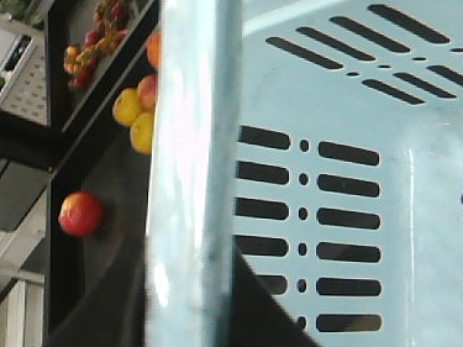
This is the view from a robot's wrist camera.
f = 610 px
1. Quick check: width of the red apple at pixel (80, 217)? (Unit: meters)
around 0.089 m
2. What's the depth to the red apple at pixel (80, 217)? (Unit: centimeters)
around 124.1 cm
